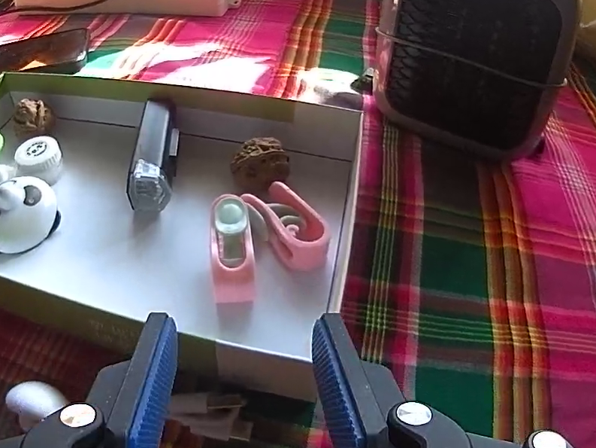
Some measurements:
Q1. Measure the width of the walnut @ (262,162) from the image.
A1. It's about 3.0 cm across.

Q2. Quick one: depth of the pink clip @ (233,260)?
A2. 19.3 cm or so.

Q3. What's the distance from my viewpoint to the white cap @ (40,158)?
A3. The white cap @ (40,158) sits about 24.0 cm away.

